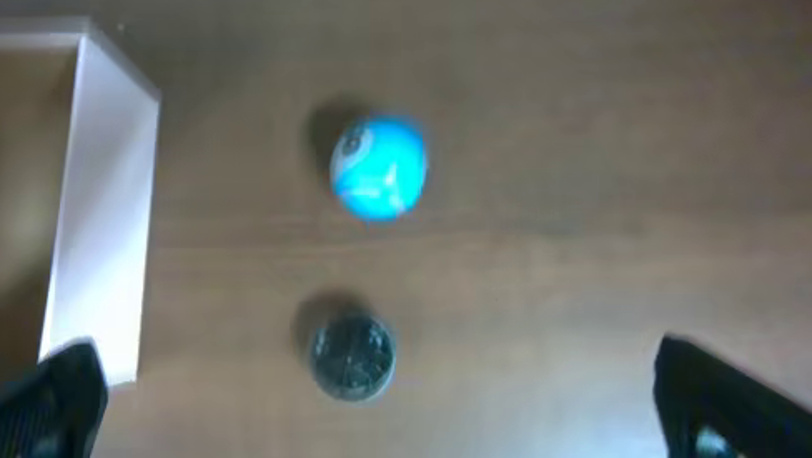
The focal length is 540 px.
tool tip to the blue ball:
0.220 m
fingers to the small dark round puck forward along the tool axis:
0.178 m
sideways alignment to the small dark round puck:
left by 0.008 m
